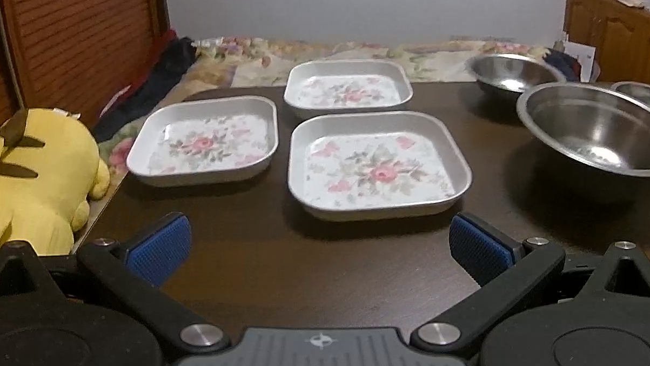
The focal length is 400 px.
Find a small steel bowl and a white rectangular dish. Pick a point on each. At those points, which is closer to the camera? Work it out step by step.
Small steel bowl: pixel (501, 72), depth ≈ 49.1 cm
White rectangular dish: pixel (377, 164), depth ≈ 35.2 cm
Compare the depths: 35.2 < 49.1
Closer to the camera: white rectangular dish
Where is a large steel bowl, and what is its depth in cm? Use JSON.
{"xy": [603, 142], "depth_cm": 34.3}
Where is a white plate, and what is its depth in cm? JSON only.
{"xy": [347, 84], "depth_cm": 51.7}
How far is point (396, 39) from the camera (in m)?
2.229
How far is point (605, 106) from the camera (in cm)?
34.5
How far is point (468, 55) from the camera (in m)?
1.407
